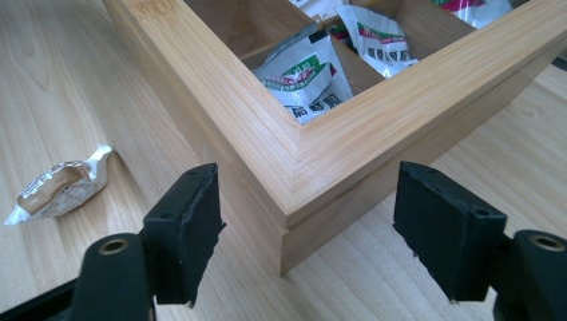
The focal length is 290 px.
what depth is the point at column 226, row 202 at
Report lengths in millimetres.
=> 180 millimetres
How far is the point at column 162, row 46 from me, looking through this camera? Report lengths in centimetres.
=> 11.9 centimetres
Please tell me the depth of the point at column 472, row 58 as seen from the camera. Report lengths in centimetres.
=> 12.3 centimetres
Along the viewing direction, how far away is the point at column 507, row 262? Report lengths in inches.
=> 2.5 inches
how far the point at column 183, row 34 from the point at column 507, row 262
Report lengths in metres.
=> 0.133 metres
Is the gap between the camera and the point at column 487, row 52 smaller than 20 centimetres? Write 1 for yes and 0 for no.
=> 1
